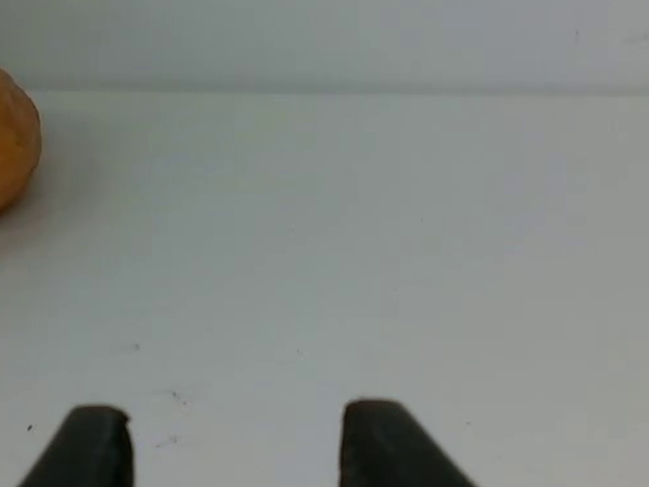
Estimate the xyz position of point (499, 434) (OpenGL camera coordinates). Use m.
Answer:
(0.054, -0.060, -0.381)

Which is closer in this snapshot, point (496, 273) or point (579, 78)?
point (496, 273)

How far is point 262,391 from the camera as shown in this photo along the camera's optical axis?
396 mm

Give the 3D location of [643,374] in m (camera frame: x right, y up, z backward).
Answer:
(0.105, -0.043, -0.409)

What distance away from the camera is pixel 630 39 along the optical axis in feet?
1.940

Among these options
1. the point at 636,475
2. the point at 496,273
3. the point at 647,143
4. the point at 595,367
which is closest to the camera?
the point at 636,475

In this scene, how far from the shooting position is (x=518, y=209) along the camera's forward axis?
0.503 metres

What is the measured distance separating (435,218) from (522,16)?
14.4cm

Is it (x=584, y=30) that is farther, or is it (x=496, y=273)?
(x=584, y=30)

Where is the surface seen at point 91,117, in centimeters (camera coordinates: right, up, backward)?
(-11.7, 6.4, -58.3)

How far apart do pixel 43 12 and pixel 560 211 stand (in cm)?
27.9

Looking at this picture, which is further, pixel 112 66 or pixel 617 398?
pixel 112 66

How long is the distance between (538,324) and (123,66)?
0.280 meters

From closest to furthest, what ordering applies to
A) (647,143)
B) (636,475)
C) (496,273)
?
1. (636,475)
2. (496,273)
3. (647,143)

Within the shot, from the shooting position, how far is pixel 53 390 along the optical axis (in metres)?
0.395

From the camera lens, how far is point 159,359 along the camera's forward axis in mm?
410

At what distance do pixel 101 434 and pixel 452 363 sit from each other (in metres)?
0.315

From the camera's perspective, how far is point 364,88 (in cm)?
61.1

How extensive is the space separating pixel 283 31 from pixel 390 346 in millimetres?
231

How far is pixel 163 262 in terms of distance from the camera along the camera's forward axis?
0.465m

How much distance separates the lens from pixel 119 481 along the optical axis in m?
0.101

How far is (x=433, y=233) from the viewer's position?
1.593 ft

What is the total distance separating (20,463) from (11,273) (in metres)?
0.111
